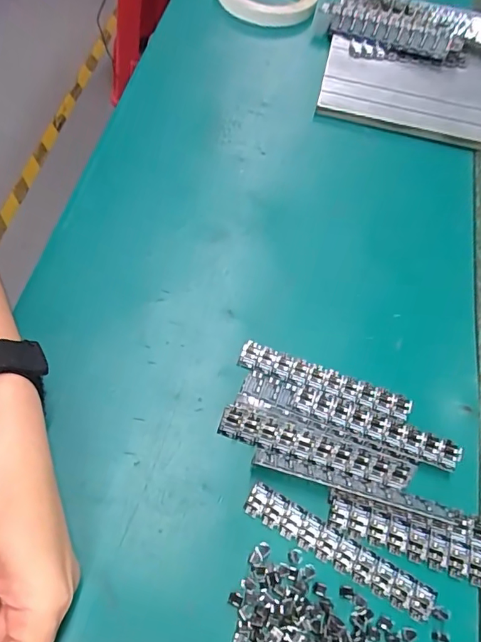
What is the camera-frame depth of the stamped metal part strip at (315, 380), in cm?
29.8
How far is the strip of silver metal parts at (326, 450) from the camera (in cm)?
27.5
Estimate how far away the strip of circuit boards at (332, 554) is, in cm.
25.6
